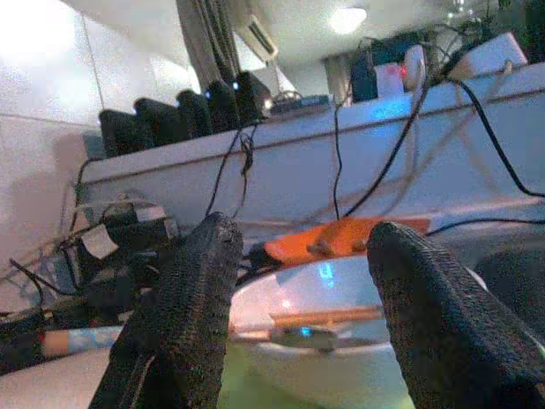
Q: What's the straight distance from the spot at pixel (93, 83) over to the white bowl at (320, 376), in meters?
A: 0.913 meters.
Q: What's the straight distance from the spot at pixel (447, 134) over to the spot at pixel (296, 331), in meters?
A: 0.495 meters.
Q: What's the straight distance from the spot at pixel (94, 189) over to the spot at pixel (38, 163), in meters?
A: 0.117 meters.
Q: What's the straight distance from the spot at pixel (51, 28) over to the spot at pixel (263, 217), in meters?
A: 0.631 meters.
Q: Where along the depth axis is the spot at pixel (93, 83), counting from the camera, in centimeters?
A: 86.4 centimeters.
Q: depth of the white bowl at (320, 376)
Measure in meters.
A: 0.174 meters.
